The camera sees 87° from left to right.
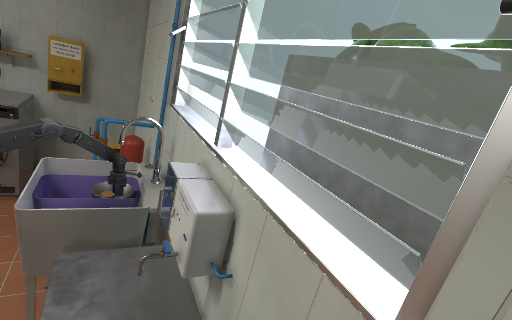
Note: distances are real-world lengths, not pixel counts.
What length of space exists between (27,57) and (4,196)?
1.27m

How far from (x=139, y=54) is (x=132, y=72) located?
0.705 ft

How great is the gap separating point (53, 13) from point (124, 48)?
2.121 ft

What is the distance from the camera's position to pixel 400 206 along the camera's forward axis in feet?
8.26

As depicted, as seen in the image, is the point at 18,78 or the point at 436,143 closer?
the point at 436,143

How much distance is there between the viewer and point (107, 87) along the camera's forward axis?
3008 mm

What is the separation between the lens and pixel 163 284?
102.8 centimetres

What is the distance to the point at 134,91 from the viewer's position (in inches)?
123.71

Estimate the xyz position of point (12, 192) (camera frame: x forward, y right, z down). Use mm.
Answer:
(2453, -2204, 294)

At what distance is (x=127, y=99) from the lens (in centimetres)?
314.0

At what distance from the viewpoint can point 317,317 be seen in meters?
0.47

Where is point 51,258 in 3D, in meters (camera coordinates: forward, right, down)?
(1.145, -0.864, 0.416)

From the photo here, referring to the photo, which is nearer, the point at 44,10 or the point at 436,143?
the point at 436,143

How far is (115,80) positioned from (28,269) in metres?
2.40

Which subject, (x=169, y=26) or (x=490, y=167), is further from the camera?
(x=169, y=26)

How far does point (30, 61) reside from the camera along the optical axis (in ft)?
8.67

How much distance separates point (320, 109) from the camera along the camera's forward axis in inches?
139.42

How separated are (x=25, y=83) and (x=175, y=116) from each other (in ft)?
7.38

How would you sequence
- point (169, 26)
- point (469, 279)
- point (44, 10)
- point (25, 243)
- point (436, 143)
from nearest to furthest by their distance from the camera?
point (469, 279)
point (25, 243)
point (169, 26)
point (436, 143)
point (44, 10)

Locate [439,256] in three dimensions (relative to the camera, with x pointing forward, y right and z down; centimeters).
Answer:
(32.8, 22.2, 11.7)

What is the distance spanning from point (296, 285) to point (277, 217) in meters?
0.14

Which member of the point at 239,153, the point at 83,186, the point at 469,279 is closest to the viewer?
the point at 469,279

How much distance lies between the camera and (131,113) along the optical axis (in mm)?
3213
